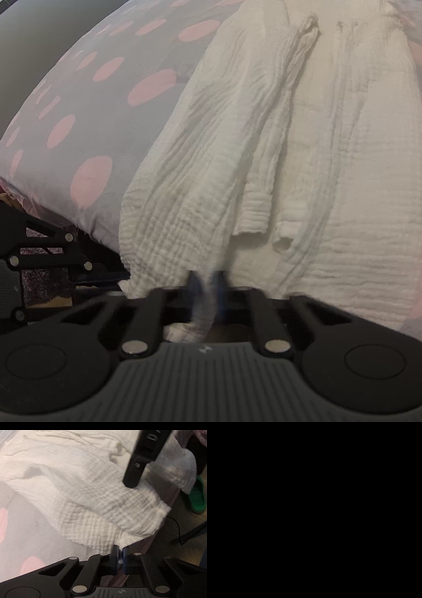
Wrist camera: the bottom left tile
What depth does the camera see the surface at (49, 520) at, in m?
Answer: around 0.159 metres
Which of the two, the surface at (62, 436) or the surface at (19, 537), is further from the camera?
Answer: the surface at (62, 436)
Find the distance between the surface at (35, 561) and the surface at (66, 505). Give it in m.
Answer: around 0.079 metres
